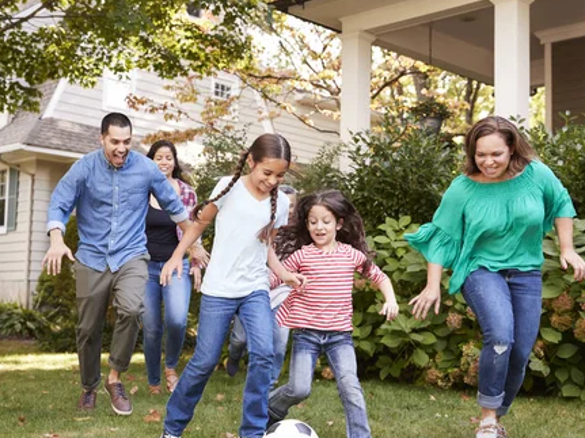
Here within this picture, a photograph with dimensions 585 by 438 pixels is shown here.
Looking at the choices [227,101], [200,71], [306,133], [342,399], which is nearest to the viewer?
[342,399]

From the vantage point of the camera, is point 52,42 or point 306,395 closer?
point 306,395

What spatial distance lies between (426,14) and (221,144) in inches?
126

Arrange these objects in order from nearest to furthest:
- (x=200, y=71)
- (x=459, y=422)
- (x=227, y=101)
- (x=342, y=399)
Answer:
(x=342, y=399) → (x=459, y=422) → (x=200, y=71) → (x=227, y=101)

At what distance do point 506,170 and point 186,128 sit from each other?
52.1 ft

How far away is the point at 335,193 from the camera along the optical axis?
5208 millimetres

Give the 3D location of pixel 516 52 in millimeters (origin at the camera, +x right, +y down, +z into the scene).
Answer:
(2670, -1994, 10422)

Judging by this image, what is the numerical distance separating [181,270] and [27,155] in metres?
12.6

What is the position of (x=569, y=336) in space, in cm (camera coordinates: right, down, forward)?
(226, 96, 719)

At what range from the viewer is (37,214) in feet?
61.6

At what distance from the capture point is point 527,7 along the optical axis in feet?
34.8

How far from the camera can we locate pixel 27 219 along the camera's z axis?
1887 cm

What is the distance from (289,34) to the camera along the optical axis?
2041cm

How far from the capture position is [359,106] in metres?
12.0

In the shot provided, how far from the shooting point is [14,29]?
13465 mm

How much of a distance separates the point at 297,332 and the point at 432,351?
3.09 m

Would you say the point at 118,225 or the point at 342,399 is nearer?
the point at 342,399

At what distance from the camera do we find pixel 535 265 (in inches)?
200

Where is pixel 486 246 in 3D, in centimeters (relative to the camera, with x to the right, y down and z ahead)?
(112, 16, 507)

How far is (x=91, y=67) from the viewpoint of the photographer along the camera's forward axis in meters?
13.8

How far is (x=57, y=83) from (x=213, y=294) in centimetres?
1537

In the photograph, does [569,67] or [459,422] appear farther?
[569,67]

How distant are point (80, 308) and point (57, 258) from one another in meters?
1.10
